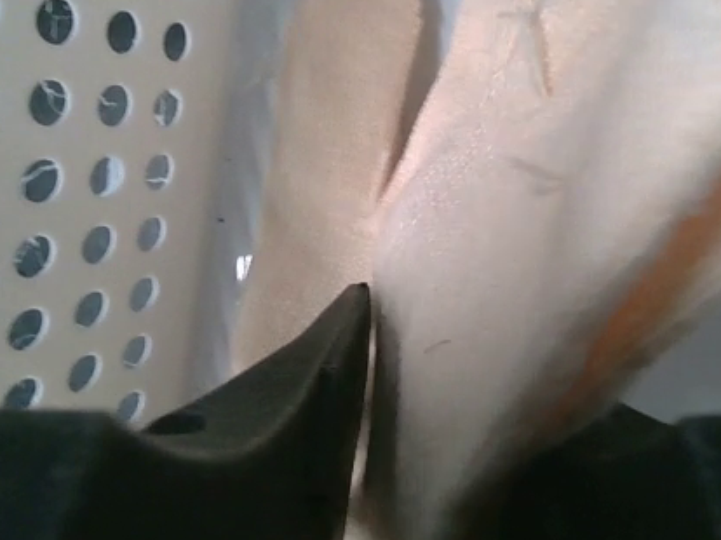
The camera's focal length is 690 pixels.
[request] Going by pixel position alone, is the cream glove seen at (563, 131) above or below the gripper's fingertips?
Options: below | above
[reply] above
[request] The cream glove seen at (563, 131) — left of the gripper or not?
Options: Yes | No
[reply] No
